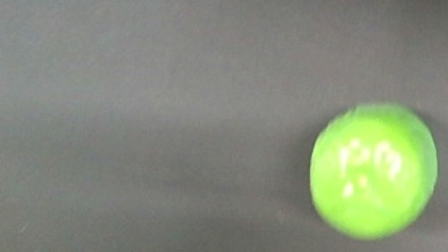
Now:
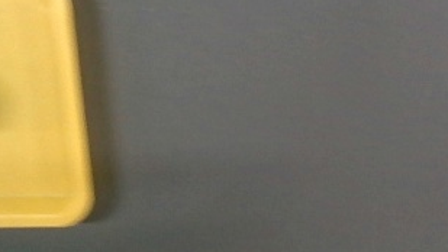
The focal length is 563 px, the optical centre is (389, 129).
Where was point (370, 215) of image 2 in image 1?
out of view
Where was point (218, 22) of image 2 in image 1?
out of view
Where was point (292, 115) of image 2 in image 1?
out of view
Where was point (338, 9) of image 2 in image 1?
out of view
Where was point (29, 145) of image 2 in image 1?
out of view
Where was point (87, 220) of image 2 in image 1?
out of view
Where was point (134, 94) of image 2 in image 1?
out of view
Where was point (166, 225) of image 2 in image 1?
out of view
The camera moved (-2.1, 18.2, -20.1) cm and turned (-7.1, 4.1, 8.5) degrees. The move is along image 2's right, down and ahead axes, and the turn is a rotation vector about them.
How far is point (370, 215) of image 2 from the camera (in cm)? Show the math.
Same point in image 1: out of view, so can't triangulate
Estimated depth ~ 63.9 cm
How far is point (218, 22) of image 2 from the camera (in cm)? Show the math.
Same point in image 1: out of view, so can't triangulate
Estimated depth ~ 57.4 cm
